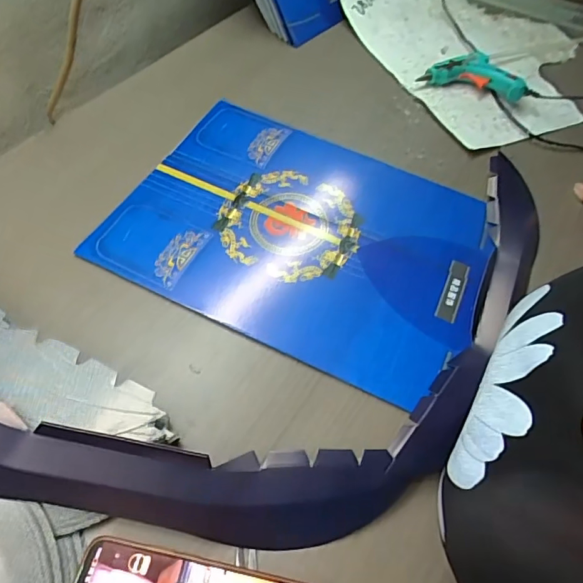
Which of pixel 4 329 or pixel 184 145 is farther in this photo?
pixel 184 145

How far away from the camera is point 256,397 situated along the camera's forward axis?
0.40m

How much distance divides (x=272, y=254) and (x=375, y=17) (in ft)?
1.73

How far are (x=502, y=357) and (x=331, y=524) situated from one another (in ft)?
0.56

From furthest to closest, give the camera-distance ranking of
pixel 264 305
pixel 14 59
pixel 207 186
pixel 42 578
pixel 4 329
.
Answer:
1. pixel 14 59
2. pixel 207 186
3. pixel 264 305
4. pixel 4 329
5. pixel 42 578

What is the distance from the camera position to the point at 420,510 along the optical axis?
0.35m

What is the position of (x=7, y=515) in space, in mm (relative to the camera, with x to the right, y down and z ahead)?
(-191, 150, 316)

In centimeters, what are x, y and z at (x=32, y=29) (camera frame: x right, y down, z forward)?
(-32.1, -32.6, 58.4)

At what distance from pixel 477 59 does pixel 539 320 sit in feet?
1.71

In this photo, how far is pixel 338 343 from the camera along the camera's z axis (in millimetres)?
430

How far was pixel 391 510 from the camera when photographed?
0.35 metres

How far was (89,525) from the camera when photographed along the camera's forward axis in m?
0.33

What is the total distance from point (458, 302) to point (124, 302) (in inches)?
12.71

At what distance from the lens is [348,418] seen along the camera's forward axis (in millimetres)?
395

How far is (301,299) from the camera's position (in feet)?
1.48

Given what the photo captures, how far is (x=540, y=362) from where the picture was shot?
28.0 centimetres

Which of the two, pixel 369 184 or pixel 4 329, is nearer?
pixel 4 329

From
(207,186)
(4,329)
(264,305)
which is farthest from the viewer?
(207,186)

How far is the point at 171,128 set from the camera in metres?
0.64

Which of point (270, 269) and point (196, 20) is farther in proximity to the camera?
point (196, 20)

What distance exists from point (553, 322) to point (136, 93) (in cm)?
56.7

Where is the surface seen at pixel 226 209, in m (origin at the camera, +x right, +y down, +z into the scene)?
(-0.070, -0.088, 0.504)

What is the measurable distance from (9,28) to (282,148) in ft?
1.18
